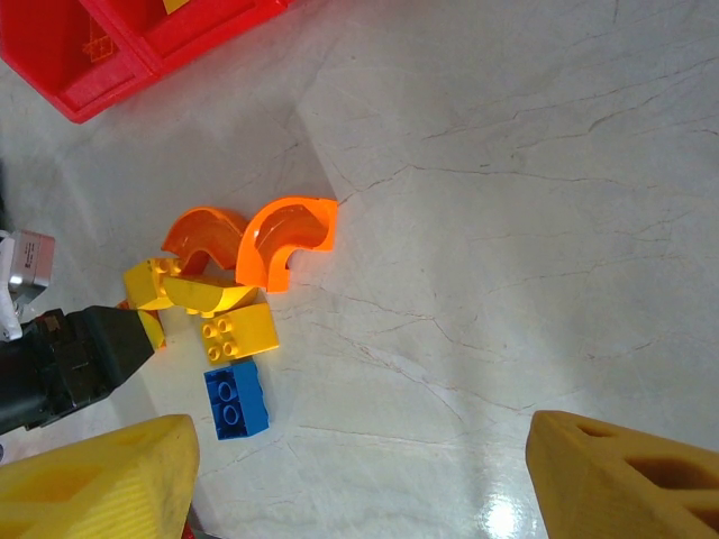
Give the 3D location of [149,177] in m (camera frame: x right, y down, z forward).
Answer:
(-0.174, -0.079, 0.373)

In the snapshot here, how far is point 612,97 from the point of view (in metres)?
0.195

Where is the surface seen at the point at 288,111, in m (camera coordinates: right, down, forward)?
(-0.044, -0.106, 0.292)

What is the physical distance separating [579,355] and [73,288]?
459 millimetres

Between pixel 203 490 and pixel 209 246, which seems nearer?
pixel 209 246

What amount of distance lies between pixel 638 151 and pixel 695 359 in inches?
3.61

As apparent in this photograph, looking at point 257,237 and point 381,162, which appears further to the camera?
point 257,237

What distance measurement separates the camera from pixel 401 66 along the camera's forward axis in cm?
24.8

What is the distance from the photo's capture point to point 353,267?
0.882 ft

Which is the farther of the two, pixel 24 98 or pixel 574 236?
pixel 24 98

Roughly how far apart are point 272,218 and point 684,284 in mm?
220

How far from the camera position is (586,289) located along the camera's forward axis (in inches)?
7.97

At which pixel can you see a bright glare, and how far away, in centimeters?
(500, 519), 22.7 centimeters

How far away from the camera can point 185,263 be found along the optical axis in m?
0.328

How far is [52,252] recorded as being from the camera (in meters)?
0.316

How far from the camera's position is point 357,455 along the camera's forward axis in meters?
0.271

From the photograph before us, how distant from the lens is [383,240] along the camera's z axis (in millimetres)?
258

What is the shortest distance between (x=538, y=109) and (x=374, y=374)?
16.8cm
